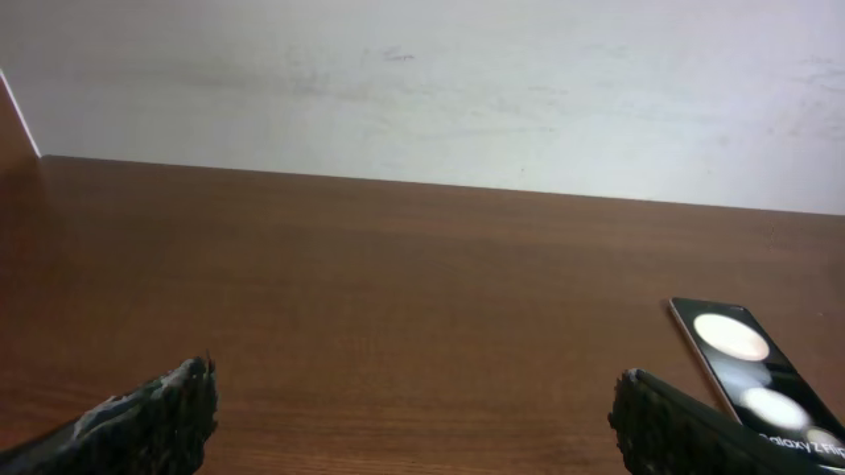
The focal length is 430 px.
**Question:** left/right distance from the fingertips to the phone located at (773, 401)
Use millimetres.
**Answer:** 261 to the right

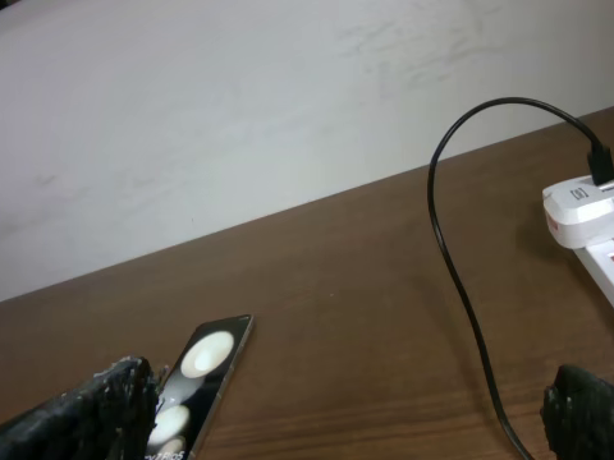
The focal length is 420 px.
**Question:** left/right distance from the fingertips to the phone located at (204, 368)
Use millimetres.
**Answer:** 145 to the left

